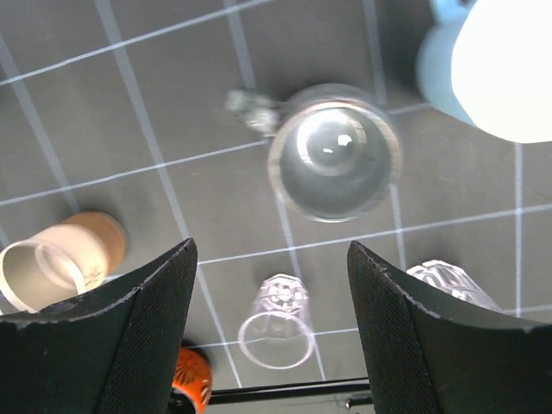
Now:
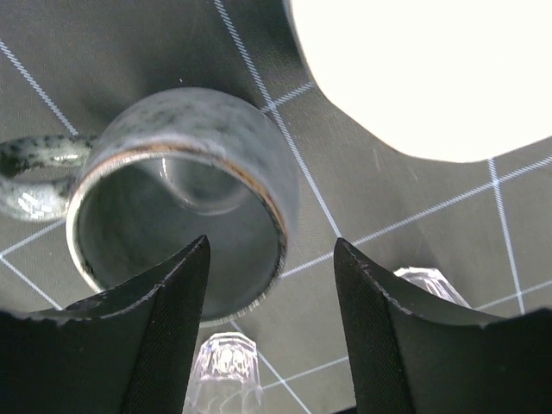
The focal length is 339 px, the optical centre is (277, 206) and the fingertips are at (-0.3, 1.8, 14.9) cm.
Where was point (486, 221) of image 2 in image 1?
[506, 239]
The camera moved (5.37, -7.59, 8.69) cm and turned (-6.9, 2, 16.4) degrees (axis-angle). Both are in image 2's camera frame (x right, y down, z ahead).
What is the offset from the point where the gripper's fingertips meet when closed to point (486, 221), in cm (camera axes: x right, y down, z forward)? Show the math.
In image 1: (506, 239)
Lens distortion: small
Without the rotation = (506, 239) rotated by (6.9, -2, -16.4) degrees = (485, 135)
Parallax in y = 135 - 221 = -86 px
Pixels from centre = 135 - 206 = -71 px
Depth = (focal length * move down - pixels from centre * move ahead) / parallax = (339 * (-7.59) - (-71) * 8.69) / (-86) = (-2573.01 - (-616.99)) / (-86) = -1956.02 / (-86) = 22.7 cm
Right of the camera: about 14.2 cm
Down from the camera: about 1.0 cm
From the fingertips = (right, down, depth) - fingertips = (14.2, 1.0, 22.7) - (-0.3, 1.8, 14.9) = (14.5, -0.8, 7.8) cm
Between the fingers? no
